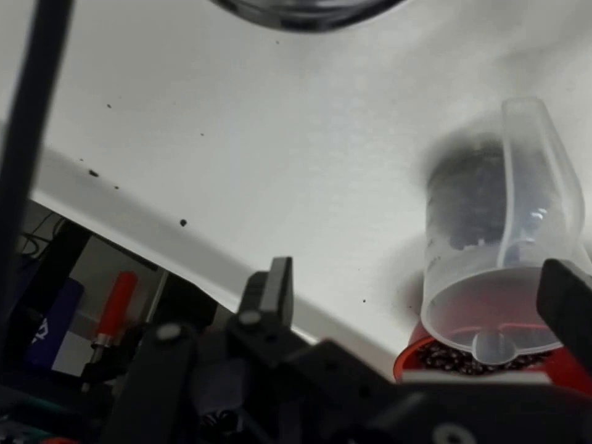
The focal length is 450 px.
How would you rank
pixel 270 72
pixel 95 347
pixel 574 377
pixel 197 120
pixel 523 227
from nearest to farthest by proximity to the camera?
pixel 523 227 → pixel 270 72 → pixel 197 120 → pixel 574 377 → pixel 95 347

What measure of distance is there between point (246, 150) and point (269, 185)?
0.030 meters

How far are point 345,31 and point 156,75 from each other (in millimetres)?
100

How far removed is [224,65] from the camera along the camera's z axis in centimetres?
23.1

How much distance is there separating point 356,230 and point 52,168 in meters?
0.197

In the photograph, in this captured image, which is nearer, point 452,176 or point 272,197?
point 452,176

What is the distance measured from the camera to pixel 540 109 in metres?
0.215

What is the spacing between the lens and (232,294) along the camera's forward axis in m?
0.358

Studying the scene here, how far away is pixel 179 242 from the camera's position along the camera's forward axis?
13.25 inches

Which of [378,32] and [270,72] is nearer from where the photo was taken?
[378,32]

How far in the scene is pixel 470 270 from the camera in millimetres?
193

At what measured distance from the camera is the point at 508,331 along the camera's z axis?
0.218 meters

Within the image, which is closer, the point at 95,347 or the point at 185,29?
the point at 185,29

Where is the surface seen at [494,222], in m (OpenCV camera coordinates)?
(0.091, 0.000, 0.201)

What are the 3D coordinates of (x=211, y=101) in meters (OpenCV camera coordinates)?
(-0.045, -0.065, 0.248)

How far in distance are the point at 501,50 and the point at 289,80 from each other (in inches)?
4.07

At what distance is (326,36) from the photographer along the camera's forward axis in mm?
213

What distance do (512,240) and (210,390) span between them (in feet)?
0.436

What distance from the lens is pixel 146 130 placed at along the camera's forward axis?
268 mm

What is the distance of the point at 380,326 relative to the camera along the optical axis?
1.339 feet

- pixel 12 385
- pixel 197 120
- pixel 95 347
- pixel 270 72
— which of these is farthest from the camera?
pixel 95 347

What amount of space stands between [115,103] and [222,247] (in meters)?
0.130

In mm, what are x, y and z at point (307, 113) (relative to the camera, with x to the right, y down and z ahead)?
(6, -59, 247)
